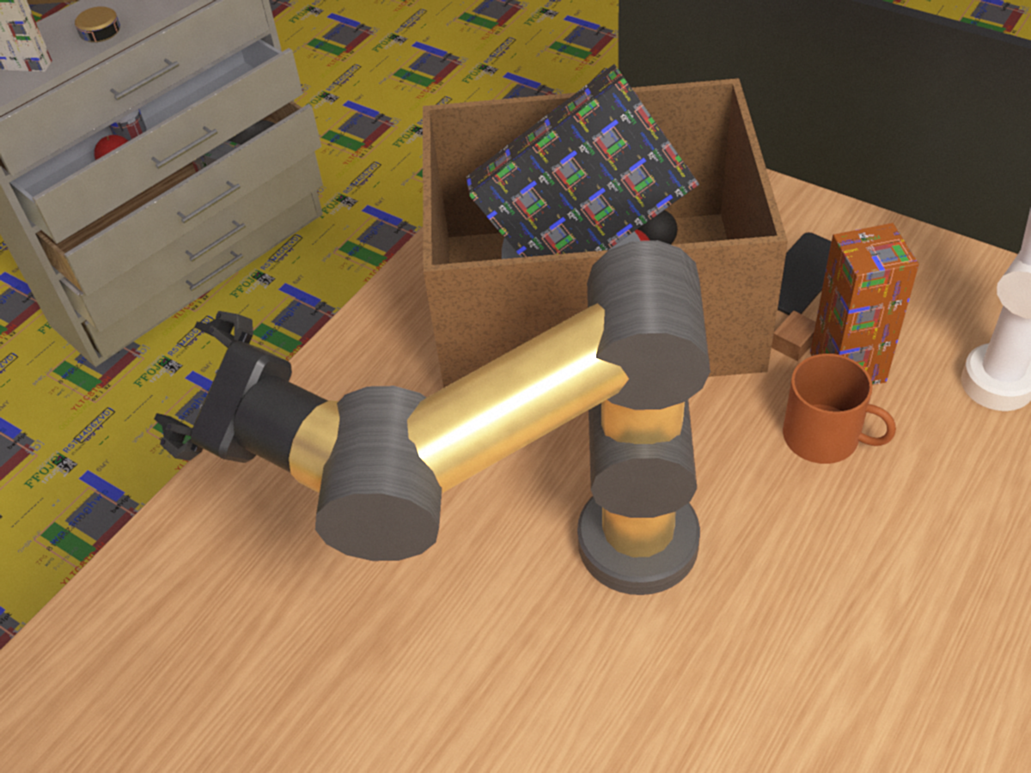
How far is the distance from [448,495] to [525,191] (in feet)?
1.18

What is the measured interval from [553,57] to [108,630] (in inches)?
101.76

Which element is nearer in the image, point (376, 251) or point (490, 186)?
point (490, 186)

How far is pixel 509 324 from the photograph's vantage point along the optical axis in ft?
4.43

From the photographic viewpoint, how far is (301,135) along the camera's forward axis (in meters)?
2.72

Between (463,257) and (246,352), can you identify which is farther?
(463,257)

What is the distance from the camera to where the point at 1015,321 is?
50.93 inches

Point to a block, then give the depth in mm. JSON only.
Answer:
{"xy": [794, 336], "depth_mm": 1442}

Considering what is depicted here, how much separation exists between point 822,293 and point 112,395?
1.87 meters

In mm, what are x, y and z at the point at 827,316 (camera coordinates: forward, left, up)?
(1371, -367, 82)

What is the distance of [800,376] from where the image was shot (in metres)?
1.34

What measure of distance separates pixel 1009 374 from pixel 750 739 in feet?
1.77

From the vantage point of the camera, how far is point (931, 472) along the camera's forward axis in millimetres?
1331

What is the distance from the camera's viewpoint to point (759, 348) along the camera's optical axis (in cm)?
140.8

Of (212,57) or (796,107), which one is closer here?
(796,107)

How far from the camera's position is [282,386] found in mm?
1015

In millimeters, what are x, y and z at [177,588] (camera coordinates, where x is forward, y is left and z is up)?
(1297, 376, -225)

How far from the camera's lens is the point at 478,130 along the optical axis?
149.7 centimetres
